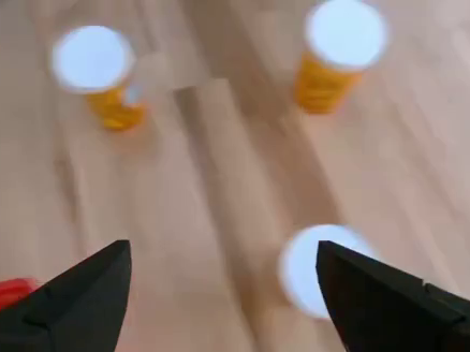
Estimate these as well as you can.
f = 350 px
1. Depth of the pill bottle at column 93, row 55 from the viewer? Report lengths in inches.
About 8.3 inches
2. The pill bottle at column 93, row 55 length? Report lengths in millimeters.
About 71 millimeters
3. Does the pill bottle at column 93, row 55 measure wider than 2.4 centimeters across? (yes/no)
Yes
